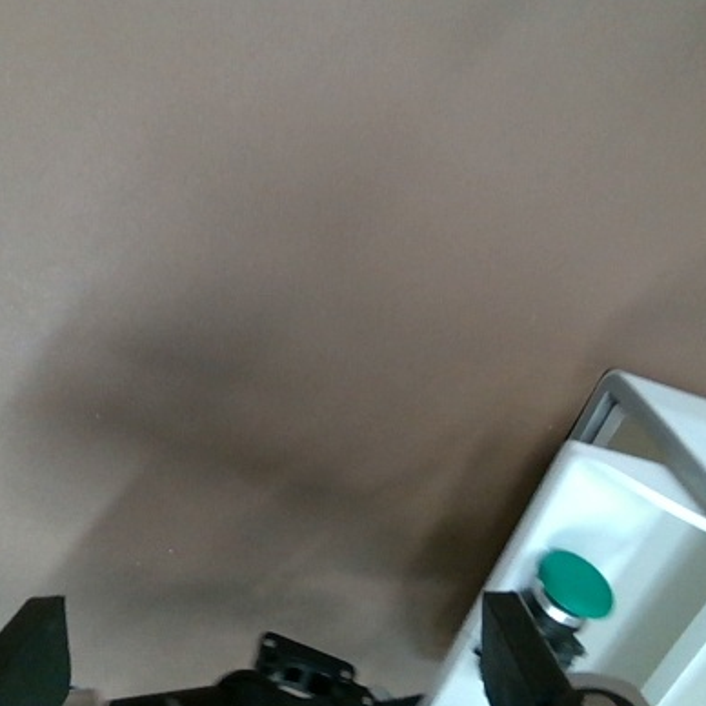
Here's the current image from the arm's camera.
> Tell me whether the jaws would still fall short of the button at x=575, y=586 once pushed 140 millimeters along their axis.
Yep
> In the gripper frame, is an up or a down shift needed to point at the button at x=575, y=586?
Down
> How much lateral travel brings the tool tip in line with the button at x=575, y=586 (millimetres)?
142 millimeters right
